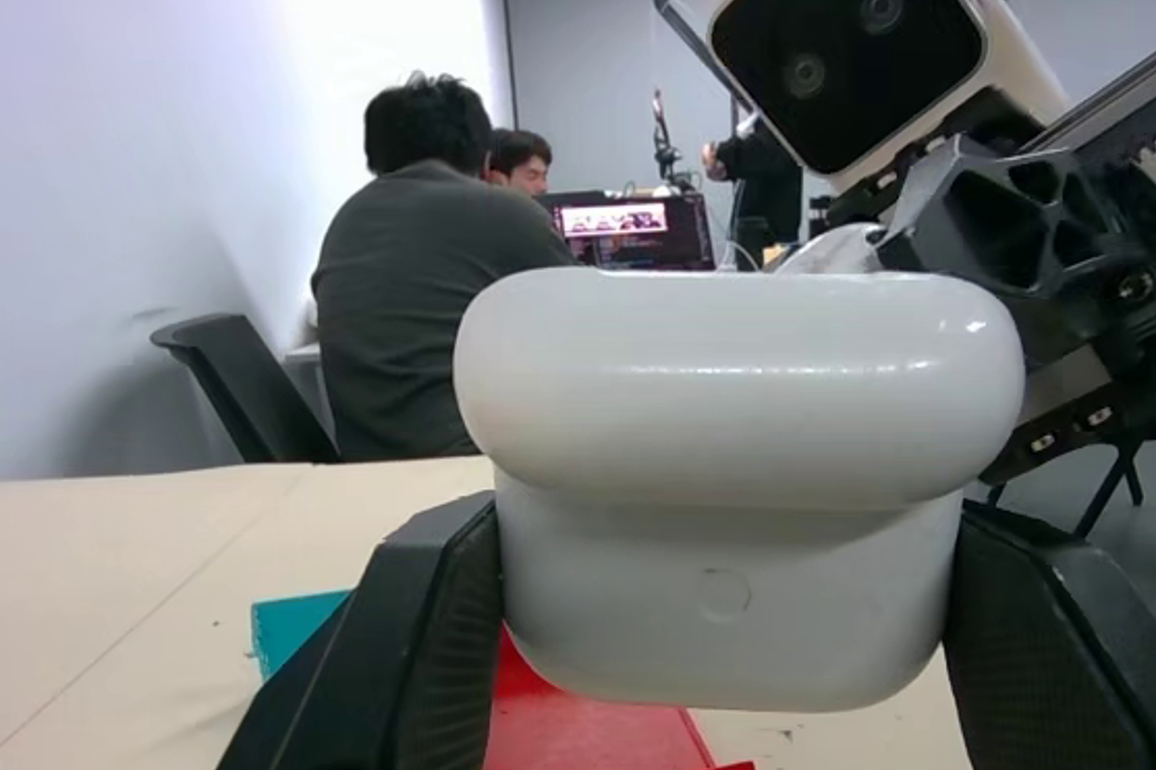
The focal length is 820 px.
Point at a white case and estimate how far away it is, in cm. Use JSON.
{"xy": [737, 507], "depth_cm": 8.2}
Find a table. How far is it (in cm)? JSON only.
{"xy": [187, 611], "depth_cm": 50.3}
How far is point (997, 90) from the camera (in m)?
0.159
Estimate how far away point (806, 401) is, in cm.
7.5
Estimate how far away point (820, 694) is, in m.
0.091
